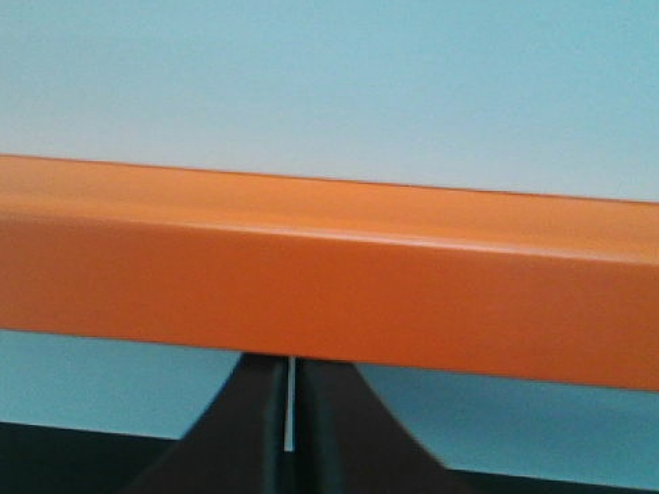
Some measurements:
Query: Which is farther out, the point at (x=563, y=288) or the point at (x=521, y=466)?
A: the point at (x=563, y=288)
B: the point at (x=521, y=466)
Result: B
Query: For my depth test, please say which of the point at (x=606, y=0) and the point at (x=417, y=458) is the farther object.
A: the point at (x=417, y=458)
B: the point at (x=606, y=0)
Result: B
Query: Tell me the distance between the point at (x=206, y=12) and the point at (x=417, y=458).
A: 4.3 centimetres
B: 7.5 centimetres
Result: B
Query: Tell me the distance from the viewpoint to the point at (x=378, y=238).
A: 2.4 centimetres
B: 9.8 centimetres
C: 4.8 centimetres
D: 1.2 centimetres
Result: B
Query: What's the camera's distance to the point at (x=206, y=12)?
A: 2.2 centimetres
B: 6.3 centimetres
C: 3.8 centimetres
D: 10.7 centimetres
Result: D
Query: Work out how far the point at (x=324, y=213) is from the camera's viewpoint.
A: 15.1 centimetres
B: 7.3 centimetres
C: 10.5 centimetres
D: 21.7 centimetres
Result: C
